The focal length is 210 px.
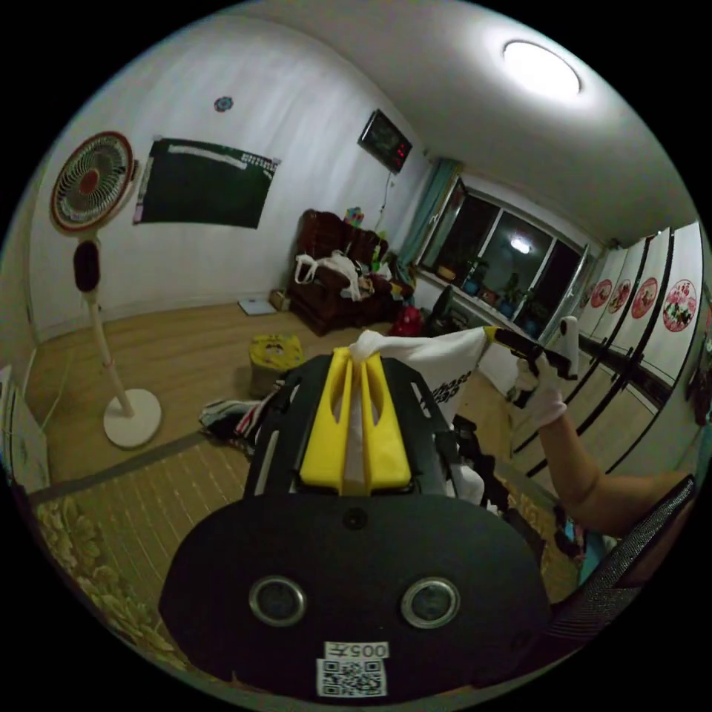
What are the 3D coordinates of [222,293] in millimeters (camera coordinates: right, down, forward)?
(-1451, -742, 1881)

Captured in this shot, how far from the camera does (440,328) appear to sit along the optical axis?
2.53 metres

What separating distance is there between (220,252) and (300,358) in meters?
1.50

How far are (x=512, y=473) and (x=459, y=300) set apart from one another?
2879mm

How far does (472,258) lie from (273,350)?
11.160 feet

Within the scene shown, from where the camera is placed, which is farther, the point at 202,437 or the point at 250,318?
the point at 250,318

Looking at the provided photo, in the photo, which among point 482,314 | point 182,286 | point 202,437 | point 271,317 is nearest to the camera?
point 202,437

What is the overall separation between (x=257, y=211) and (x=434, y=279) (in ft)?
9.02

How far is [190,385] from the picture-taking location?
1.07 m

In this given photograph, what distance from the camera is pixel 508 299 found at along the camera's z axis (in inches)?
108.16

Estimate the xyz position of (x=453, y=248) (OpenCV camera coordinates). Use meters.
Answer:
(1.622, -1.948, 3.029)

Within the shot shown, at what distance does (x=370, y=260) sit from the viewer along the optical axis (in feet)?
9.70

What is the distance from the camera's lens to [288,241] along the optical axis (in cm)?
210.0

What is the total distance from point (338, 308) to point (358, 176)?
182.6 centimetres

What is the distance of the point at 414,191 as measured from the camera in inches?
109.98

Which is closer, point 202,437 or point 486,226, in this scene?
point 202,437

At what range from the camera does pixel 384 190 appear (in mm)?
2453

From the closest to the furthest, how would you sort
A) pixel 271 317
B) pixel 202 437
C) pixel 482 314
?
pixel 202 437 < pixel 271 317 < pixel 482 314

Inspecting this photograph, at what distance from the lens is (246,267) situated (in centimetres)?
193.0

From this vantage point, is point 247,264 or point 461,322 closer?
point 247,264

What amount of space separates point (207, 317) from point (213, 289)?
371 mm

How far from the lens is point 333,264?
1.99 m

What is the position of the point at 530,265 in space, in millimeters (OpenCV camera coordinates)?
(2768, -1565, 2449)
